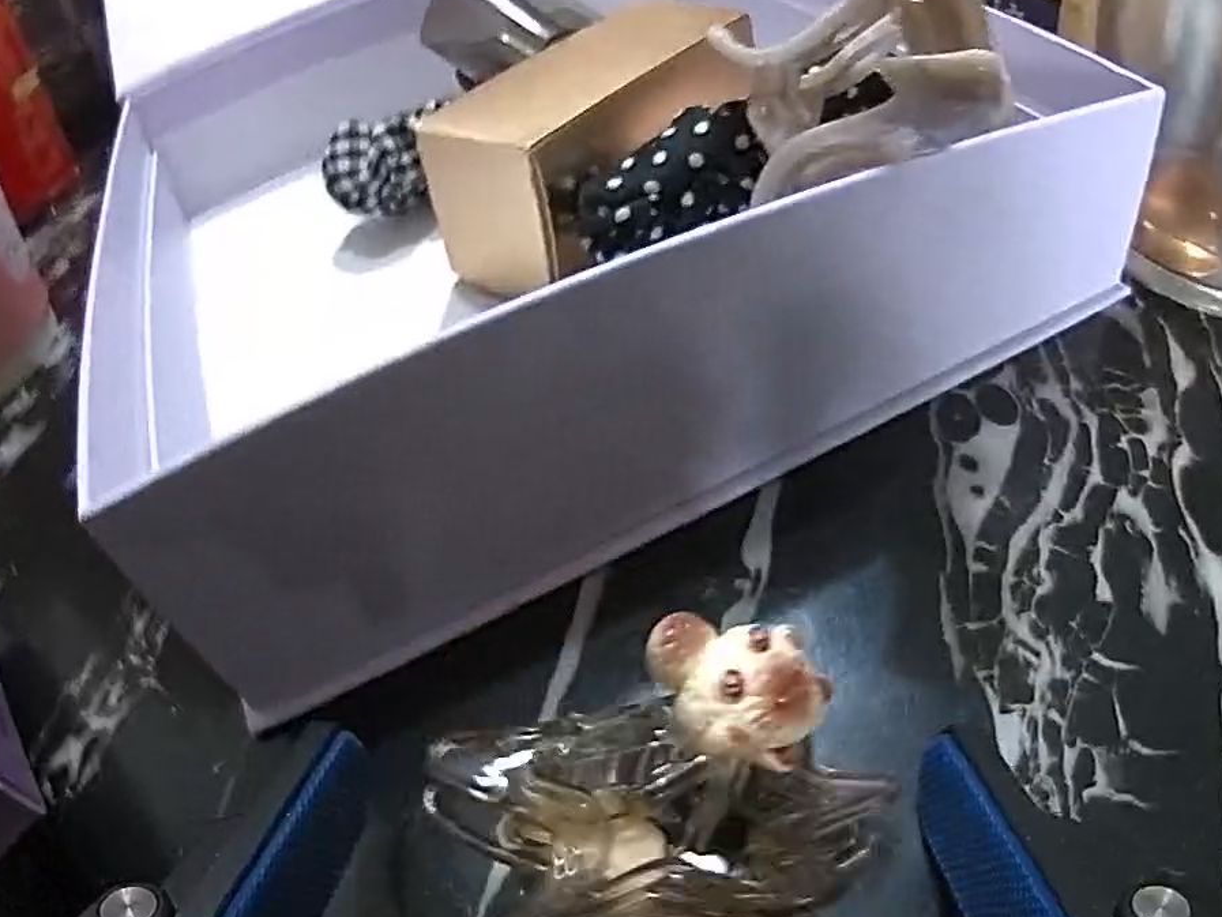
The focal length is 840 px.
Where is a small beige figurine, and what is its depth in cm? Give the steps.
Location: (748, 687)
Edge pixels: (726, 761), (745, 626)
Size in the image = sqrt((745 - 726)^2 + (761 - 626)^2) = 136 px
Actual size ≈ 1.7 cm
Depth = focal length * actual size / size in the image = 840 * 1.7 / 136 = 10.5 cm
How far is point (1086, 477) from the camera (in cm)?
15.1
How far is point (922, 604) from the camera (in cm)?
13.8
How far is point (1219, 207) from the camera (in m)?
0.154
